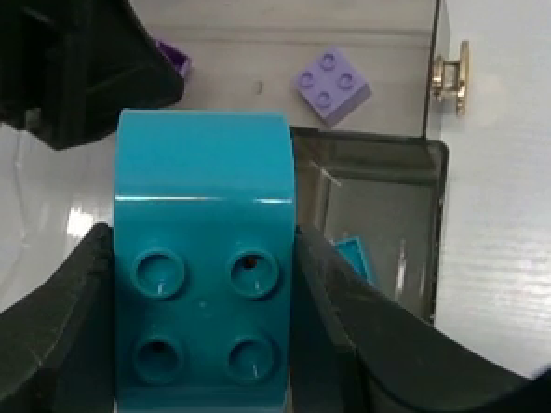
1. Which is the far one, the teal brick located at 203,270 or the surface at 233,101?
surface at 233,101
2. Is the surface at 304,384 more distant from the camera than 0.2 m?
No.
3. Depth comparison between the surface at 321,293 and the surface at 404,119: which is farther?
surface at 404,119
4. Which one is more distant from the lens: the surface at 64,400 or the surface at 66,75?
surface at 66,75
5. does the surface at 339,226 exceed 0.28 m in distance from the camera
Yes.
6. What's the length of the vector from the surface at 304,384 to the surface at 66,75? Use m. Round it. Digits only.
0.19
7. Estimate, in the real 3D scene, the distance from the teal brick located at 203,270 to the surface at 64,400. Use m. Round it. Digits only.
0.05
